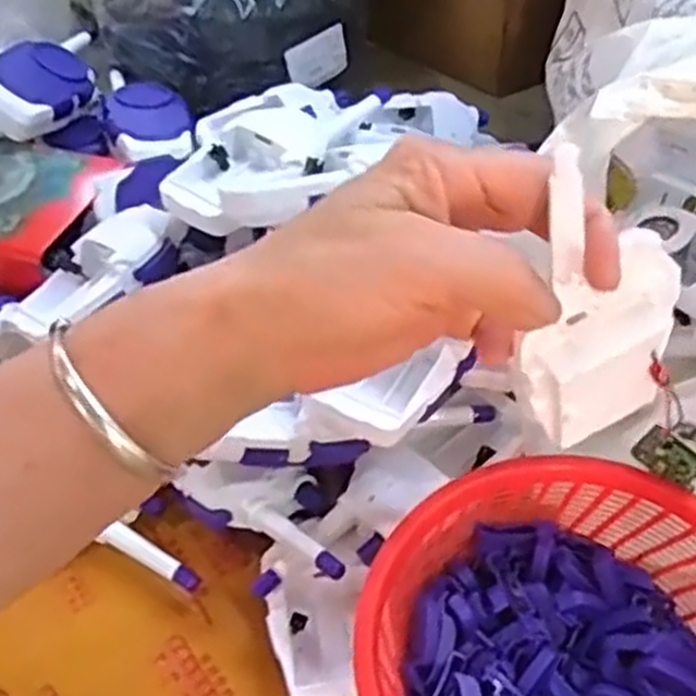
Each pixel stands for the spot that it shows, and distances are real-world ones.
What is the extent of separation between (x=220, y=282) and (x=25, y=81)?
0.465 meters

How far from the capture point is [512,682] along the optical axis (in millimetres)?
407

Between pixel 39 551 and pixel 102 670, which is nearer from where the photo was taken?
pixel 39 551

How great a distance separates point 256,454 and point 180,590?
10.1 cm

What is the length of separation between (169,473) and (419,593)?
0.562 feet

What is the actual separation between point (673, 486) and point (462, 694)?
13.7 cm

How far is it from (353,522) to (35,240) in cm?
30.5

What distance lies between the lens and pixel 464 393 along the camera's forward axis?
496 millimetres

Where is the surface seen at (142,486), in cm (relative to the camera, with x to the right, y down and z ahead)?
(-7.1, 4.8, 30.0)

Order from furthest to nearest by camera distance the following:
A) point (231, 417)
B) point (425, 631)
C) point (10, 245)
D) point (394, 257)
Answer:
point (10, 245), point (425, 631), point (231, 417), point (394, 257)

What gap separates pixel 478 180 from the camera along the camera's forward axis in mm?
283

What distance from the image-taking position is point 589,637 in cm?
42.1

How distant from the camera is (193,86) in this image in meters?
0.720

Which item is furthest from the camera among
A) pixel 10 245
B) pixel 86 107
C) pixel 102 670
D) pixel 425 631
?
pixel 86 107

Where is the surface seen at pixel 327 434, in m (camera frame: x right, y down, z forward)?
(-0.010, 0.043, 0.438)

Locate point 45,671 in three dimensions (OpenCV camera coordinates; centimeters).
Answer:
(-15.5, 16.5, 44.5)

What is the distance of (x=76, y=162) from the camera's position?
631 millimetres

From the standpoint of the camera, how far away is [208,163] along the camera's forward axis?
53.2 centimetres

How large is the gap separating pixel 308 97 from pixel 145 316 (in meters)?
0.436

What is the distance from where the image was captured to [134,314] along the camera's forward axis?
0.277 meters

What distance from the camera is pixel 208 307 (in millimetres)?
276

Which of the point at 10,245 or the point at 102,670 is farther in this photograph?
the point at 10,245

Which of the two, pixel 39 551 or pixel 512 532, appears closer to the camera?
pixel 39 551
